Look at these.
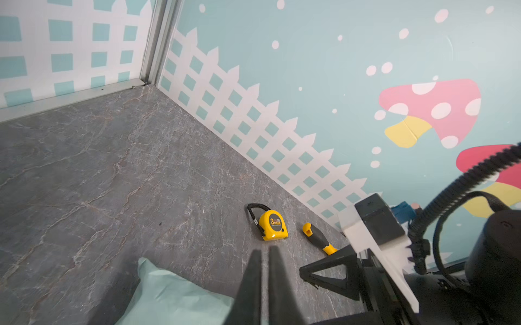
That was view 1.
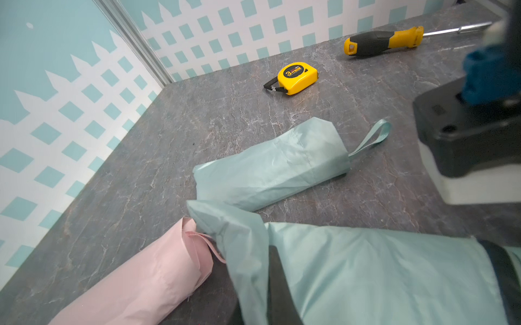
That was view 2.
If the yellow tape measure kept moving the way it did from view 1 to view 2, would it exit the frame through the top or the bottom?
The top

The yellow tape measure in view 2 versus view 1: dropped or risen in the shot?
Risen

